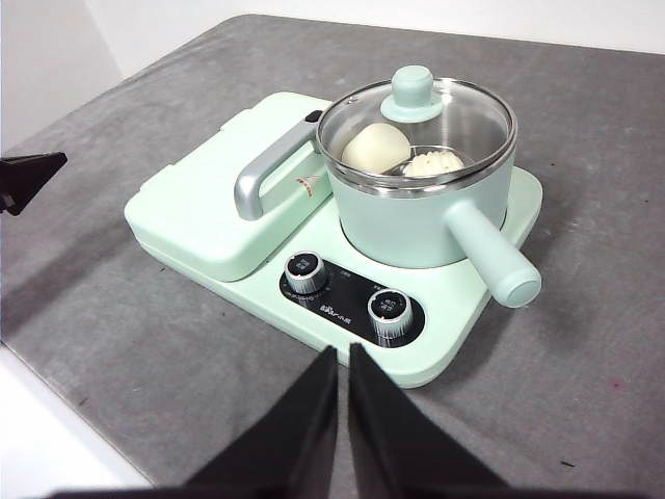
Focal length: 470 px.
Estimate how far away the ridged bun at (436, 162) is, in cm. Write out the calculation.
Physical span ~ 4.8 cm
Edges: (403, 168), (461, 159)
Span in the image = sqrt((461 - 403)**2 + (168 - 159)**2) = 59 px
Distance = focal length * physical span / span in the image = 470 * 4.8 / 59 = 38.2 cm
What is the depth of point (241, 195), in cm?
40.7
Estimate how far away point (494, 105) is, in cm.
38.5
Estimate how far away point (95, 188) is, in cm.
65.6
